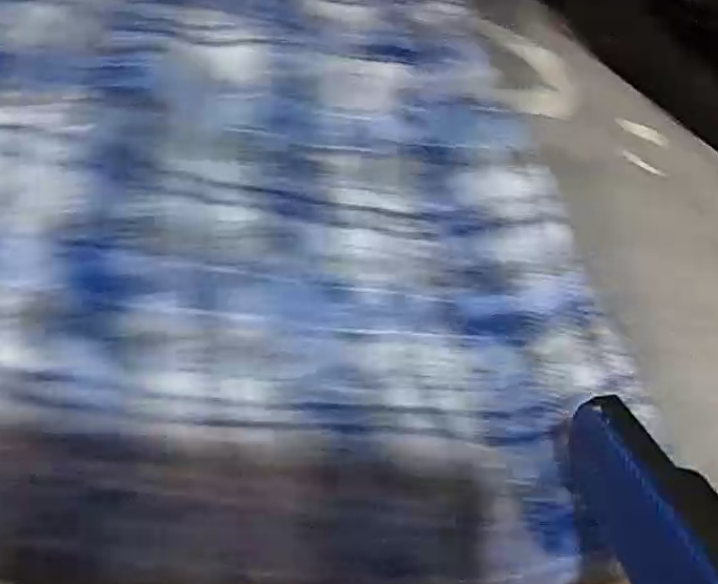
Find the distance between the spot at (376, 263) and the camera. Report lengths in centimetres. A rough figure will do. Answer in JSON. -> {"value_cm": 15}
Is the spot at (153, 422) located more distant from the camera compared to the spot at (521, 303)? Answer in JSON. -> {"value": false}
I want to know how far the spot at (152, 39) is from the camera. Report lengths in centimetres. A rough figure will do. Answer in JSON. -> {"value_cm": 16}
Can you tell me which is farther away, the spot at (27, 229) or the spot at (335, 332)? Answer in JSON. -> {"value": "spot at (335, 332)"}
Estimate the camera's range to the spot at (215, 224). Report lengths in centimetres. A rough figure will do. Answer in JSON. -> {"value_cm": 14}
